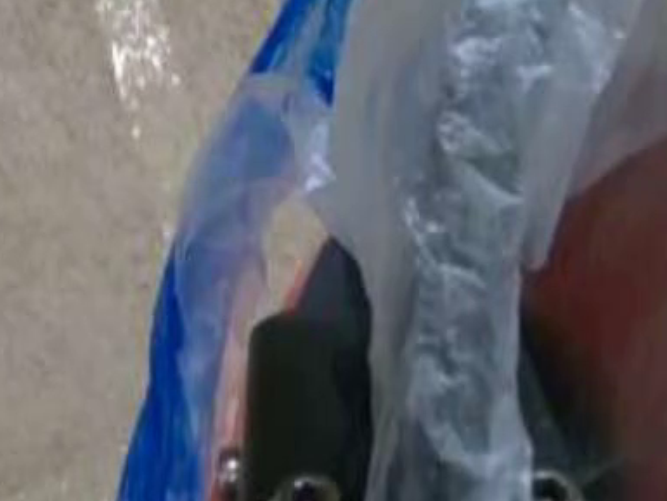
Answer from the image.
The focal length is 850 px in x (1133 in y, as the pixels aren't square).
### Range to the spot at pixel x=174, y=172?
50.9cm

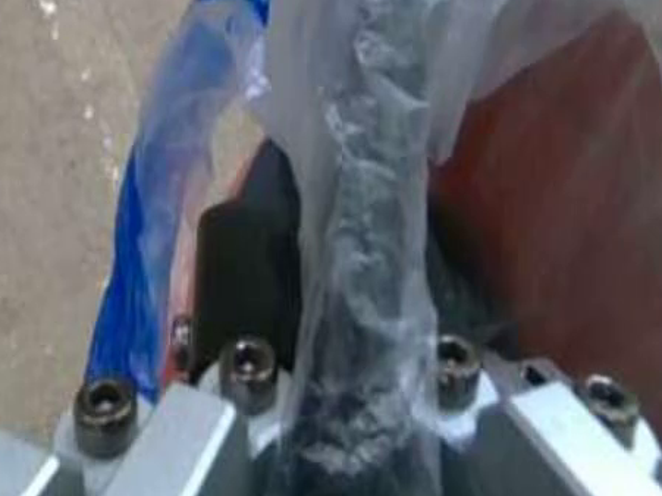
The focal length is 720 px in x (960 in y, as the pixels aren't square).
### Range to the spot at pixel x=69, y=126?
46.1cm

